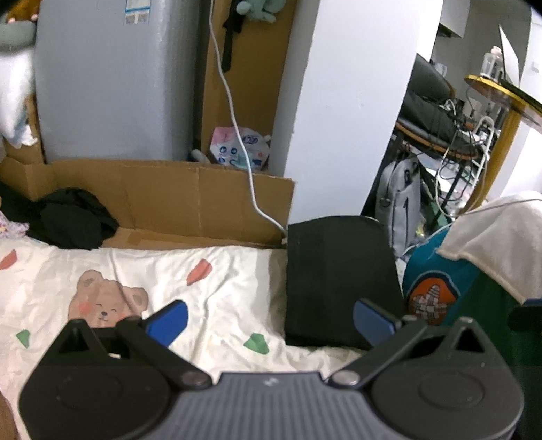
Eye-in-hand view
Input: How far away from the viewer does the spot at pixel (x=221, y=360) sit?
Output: Roughly 0.43 m.
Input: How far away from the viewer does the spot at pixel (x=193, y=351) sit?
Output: Roughly 0.43 m.
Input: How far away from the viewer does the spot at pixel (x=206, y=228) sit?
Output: Roughly 0.69 m.
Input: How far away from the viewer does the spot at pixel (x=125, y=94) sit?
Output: Roughly 0.51 m.
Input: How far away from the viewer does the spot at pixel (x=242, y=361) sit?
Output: Roughly 0.43 m.
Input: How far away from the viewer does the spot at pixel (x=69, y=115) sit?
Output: Roughly 0.52 m.
